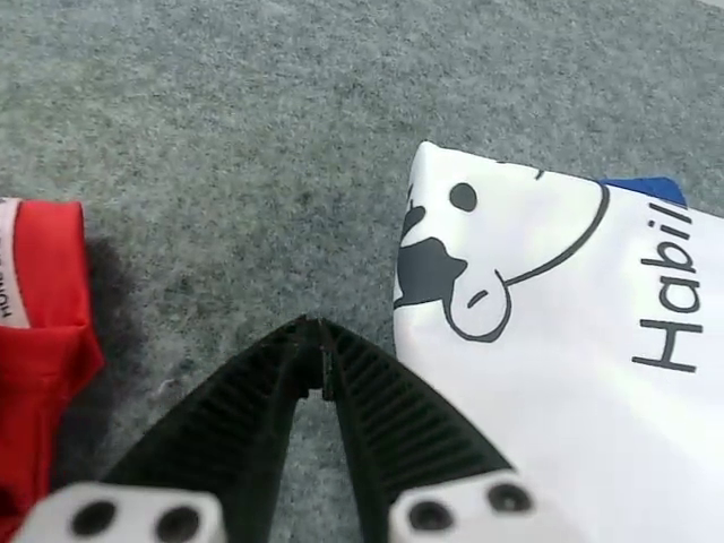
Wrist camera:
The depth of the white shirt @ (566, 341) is one hundred sixty-seven millimetres.
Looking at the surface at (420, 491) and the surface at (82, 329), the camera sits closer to the surface at (420, 491).
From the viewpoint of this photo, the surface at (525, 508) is seventy-six millimetres away.
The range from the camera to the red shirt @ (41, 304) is one hundred fifty millimetres.
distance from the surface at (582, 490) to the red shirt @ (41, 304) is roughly one hundred sixty-three millimetres
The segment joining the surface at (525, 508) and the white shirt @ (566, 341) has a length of one hundred one millimetres.
